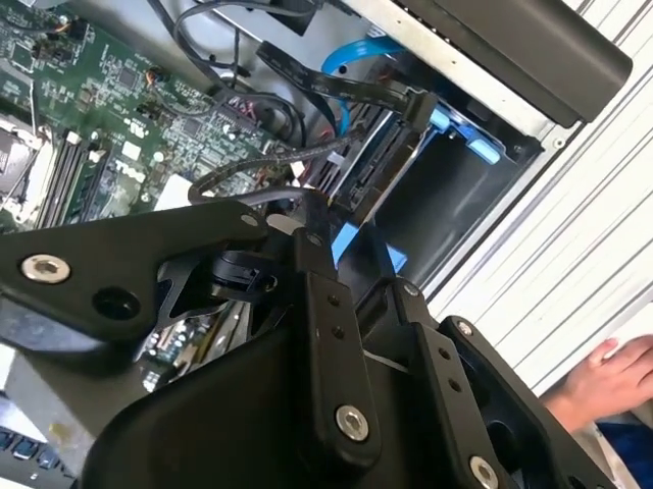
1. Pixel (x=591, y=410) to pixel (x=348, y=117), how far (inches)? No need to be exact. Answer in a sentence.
The distance separating pixel (x=591, y=410) and pixel (x=348, y=117) is roughly 24 in.
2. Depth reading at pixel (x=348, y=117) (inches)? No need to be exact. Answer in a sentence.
Pixel (x=348, y=117) has a depth from the camera of 9 in.
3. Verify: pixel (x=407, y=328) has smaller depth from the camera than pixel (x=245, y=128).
Yes.
